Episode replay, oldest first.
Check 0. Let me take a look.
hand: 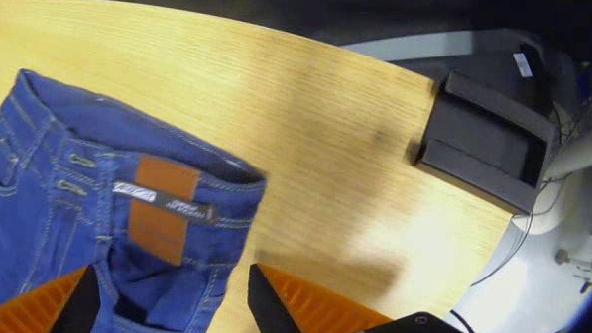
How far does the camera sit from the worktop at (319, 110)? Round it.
~18cm.
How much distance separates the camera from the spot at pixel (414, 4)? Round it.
~69cm.
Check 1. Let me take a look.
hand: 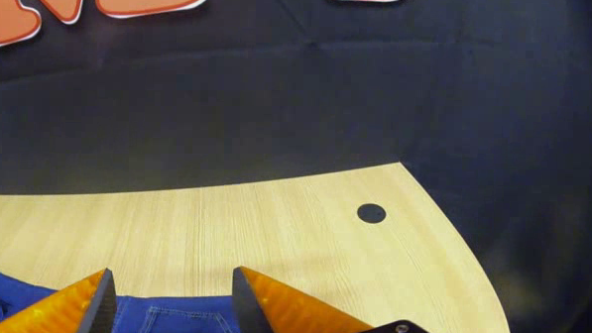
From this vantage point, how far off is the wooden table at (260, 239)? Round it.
~54cm.
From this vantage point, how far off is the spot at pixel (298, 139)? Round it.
~58cm.
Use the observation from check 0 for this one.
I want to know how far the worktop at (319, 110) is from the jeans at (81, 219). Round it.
~17cm.
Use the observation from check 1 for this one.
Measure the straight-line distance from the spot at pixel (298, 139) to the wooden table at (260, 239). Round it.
~21cm.
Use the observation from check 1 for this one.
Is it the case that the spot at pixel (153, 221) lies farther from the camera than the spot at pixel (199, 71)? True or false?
True.
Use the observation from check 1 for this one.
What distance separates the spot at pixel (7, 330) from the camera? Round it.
~6cm.
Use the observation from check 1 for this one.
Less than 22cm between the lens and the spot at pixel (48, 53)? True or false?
False.
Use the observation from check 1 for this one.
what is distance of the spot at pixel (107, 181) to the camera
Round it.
~55cm.
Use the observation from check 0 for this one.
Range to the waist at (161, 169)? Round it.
~16cm.
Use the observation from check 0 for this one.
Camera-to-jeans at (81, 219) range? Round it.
~17cm.
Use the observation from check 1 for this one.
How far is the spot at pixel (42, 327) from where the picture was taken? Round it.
~7cm.
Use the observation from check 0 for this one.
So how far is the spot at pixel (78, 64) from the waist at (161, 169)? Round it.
~17cm.
